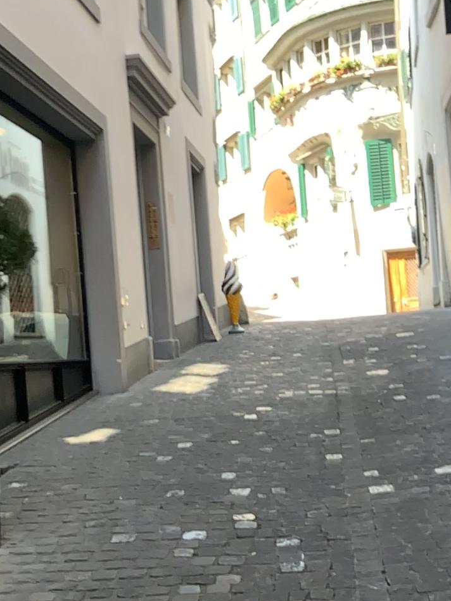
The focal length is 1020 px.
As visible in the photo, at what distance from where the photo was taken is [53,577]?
380 centimetres

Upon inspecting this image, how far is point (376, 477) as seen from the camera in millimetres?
4825

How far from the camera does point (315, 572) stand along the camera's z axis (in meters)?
3.65

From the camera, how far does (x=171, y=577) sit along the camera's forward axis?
371 cm

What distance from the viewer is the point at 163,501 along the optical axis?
4722mm

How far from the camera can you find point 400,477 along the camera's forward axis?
4.77 metres
